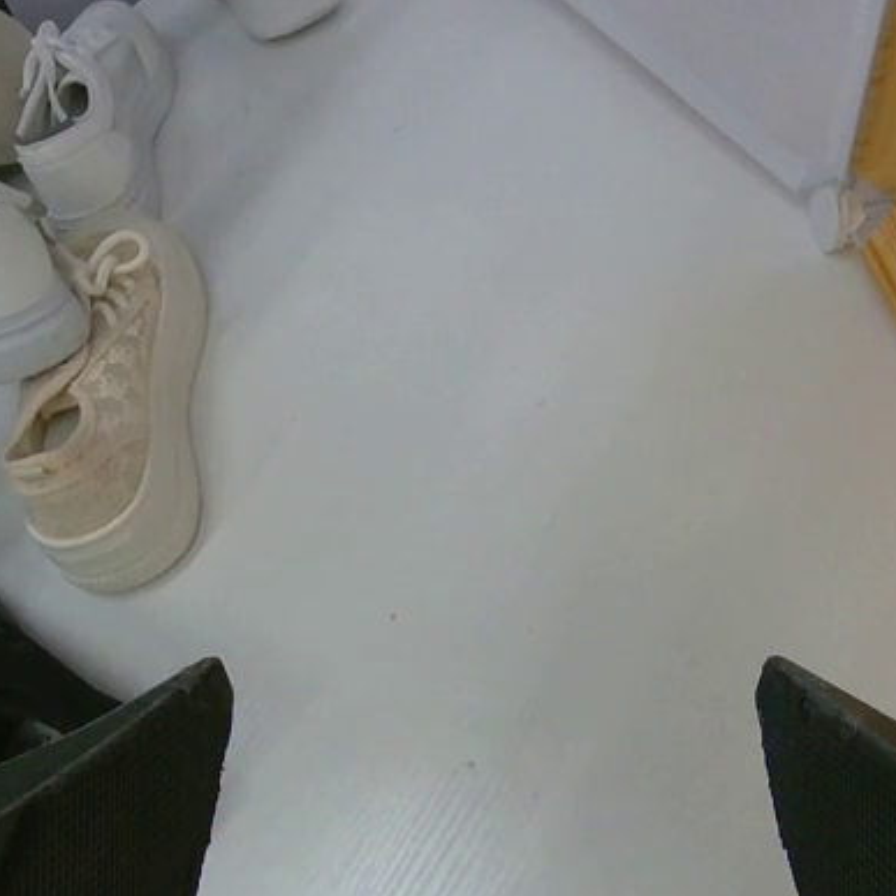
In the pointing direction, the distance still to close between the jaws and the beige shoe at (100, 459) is 23 centimeters.
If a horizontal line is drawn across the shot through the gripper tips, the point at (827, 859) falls below it.
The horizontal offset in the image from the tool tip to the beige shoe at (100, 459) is 19 centimeters left.
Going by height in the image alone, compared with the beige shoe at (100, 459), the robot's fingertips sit lower.
